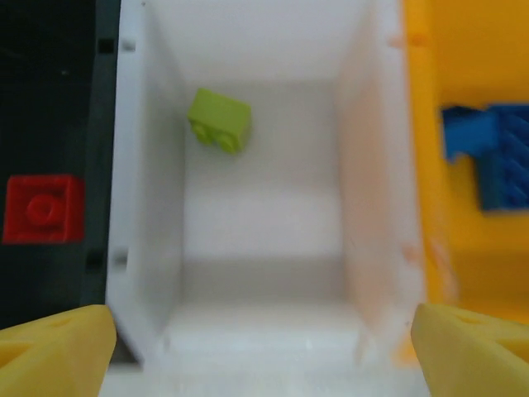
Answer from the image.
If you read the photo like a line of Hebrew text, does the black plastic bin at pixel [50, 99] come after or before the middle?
After.
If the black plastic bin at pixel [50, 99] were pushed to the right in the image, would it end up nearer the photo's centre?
Yes.
